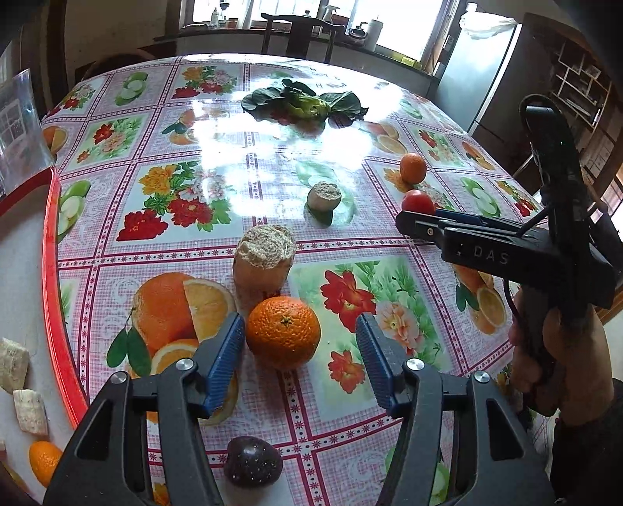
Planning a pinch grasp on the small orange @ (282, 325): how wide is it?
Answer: 3.4 centimeters, roughly.
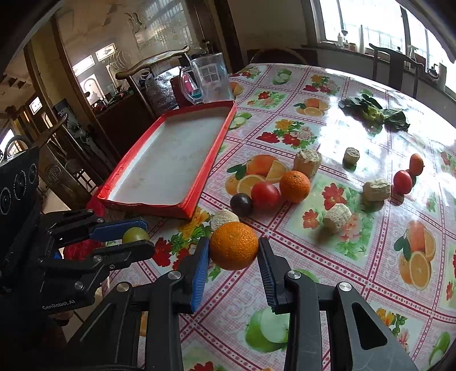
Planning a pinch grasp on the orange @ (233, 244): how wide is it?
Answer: 3.2 centimeters, roughly.
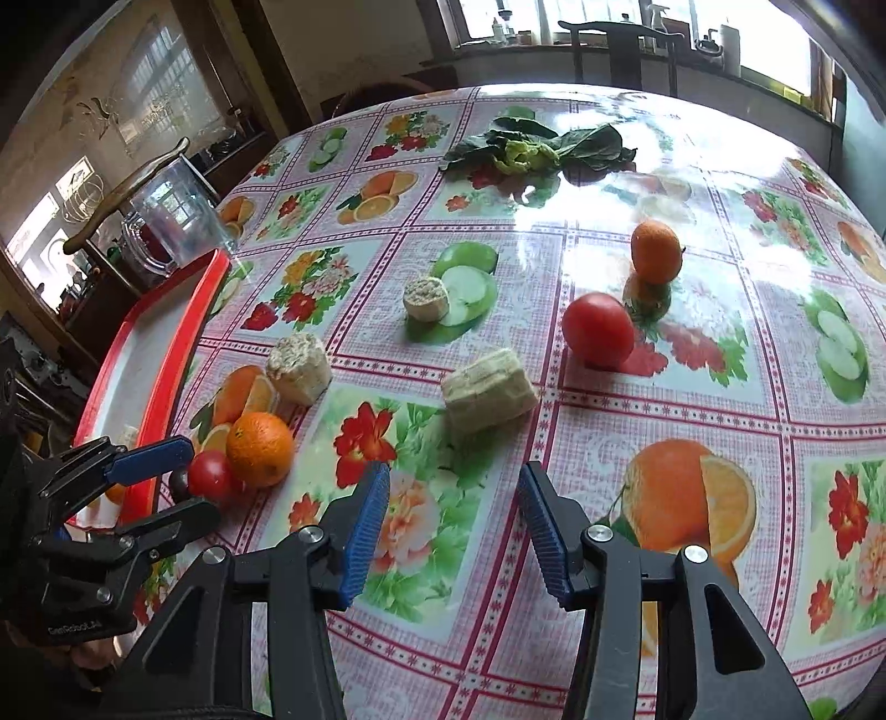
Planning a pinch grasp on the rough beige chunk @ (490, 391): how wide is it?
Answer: 3.3 centimeters, roughly.
